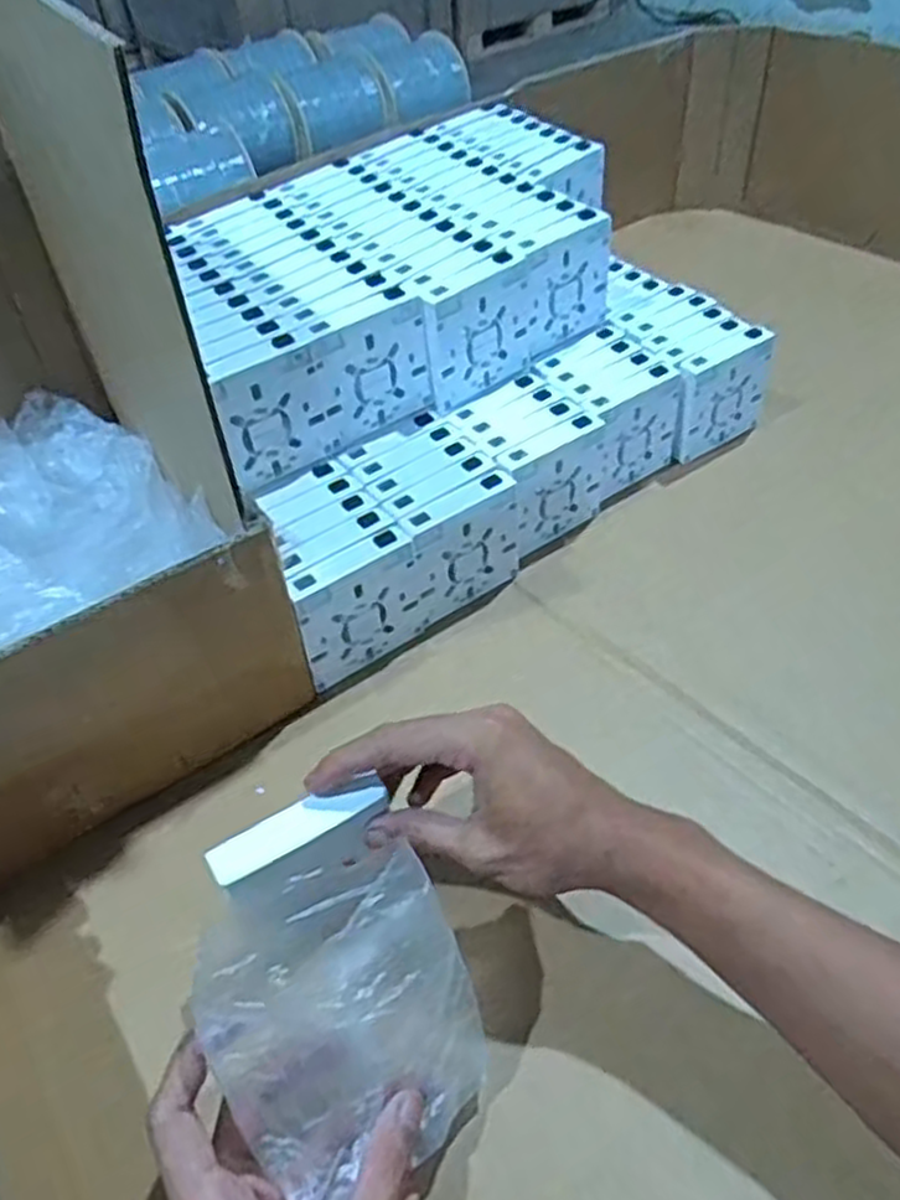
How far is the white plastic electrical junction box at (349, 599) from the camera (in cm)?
56.2
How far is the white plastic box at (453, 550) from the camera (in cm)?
60.0
